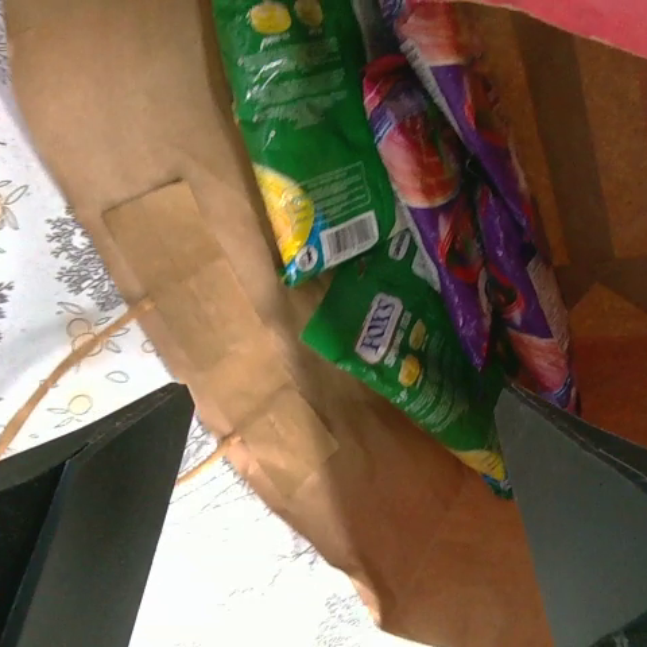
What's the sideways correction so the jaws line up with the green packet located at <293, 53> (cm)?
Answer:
Left 2 centimetres.
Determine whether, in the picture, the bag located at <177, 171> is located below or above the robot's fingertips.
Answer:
Above.
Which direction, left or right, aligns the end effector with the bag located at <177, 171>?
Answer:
Left.
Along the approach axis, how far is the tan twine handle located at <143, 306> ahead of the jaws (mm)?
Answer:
70 millimetres.
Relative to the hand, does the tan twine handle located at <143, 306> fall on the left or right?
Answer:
Left.
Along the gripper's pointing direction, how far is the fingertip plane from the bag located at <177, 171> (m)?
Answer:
0.12 metres.
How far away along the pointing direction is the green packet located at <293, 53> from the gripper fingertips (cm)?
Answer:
15 centimetres.
